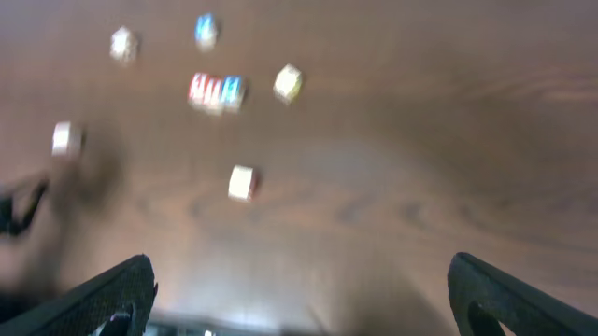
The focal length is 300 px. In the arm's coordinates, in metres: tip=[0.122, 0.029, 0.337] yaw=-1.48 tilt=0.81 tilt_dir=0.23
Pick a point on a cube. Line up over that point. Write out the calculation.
Cube: at (287, 84)
Where the gripper would land: (332, 283)
Offset right in the image: about -0.065 m
Offset up in the image: about 0.309 m
Image right, in the arm's axes = (cos(yaw), sin(yaw)) = (cos(-1.48), sin(-1.48)) = (0.091, -0.996)
Image up, in the arm's axes = (-sin(yaw), cos(yaw)) = (0.996, 0.091)
Move = offset right * image right + offset up * image up = -0.065 * (0.091, -0.996) + 0.309 * (0.996, 0.091) = (0.302, 0.093) m
Target = tip + move = (0.122, 0.029) + (0.302, 0.093) = (0.424, 0.122) m
Distance to move = sqrt(0.302^2 + 0.093^2) = 0.316 m
Lined up before the move (within 0.02 m)? 0.316 >= 0.02, so no
